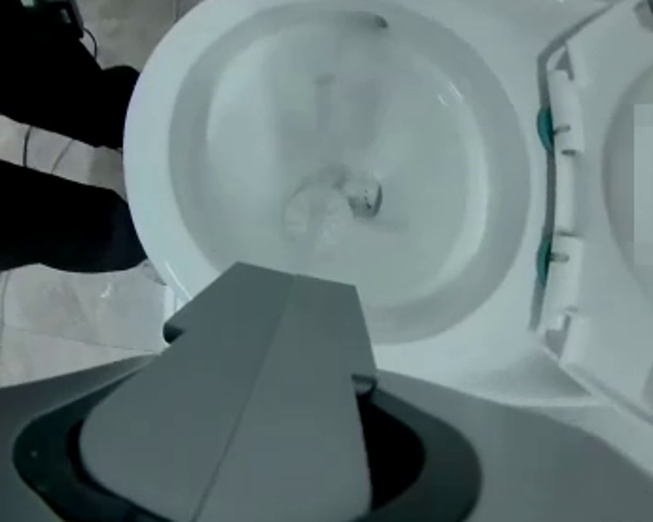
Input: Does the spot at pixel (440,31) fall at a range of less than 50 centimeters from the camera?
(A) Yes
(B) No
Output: A
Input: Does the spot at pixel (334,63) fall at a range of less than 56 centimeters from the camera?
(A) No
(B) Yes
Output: B
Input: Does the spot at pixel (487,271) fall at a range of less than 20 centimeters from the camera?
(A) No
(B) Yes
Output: A
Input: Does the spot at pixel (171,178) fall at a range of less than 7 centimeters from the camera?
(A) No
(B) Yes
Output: A
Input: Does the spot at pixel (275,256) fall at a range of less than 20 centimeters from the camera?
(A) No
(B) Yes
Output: A
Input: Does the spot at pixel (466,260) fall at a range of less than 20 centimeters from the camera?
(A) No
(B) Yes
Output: A
